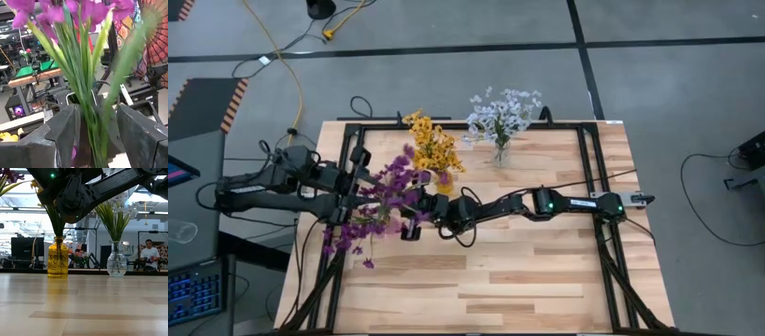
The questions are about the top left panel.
* **fingertips to the upright stems seen at <92, 112> along approach axis:** 24mm.
* **Vertical direction from the tool axis to the upright stems seen at <92, 112> in wrist view:** Down.
